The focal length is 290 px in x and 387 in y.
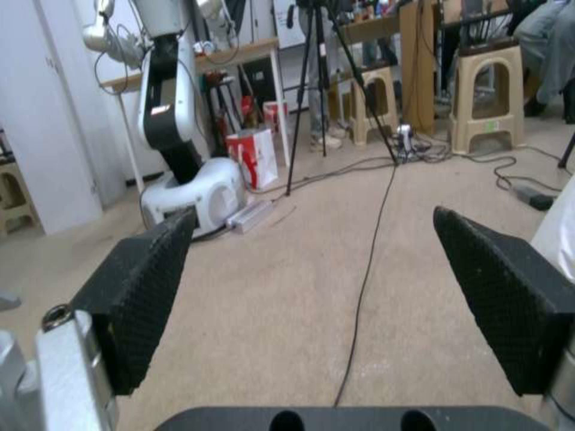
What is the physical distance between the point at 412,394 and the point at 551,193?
3.681ft

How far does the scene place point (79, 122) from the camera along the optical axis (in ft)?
6.308

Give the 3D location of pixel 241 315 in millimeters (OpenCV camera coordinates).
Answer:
(-159, 250, 970)

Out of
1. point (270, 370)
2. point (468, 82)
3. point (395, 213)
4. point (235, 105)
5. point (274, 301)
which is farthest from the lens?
point (235, 105)

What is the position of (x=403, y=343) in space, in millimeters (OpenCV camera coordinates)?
(303, 256, 768)

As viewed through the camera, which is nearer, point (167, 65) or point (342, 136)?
point (167, 65)

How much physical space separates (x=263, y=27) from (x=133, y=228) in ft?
6.662

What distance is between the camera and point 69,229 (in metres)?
1.969

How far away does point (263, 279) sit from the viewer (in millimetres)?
1108

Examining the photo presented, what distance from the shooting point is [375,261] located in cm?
107.6

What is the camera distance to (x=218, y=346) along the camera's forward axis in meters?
0.882

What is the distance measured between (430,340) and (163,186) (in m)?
1.295

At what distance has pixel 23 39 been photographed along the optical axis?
1.615 meters

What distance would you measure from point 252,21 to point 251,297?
2.379m

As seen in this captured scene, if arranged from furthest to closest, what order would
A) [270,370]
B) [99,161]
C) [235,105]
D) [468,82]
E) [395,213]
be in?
1. [235,105]
2. [99,161]
3. [468,82]
4. [395,213]
5. [270,370]

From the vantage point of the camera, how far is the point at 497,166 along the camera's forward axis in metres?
1.572

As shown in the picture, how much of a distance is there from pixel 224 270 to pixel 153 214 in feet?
1.667

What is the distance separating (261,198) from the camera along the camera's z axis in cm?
175.1

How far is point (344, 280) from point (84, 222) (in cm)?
188.2

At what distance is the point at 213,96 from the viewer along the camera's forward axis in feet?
8.118

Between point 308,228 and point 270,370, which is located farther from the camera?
point 308,228

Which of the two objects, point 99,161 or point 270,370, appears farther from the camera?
point 99,161

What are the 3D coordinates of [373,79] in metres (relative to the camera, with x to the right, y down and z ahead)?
(0.617, -0.744, 2.122)
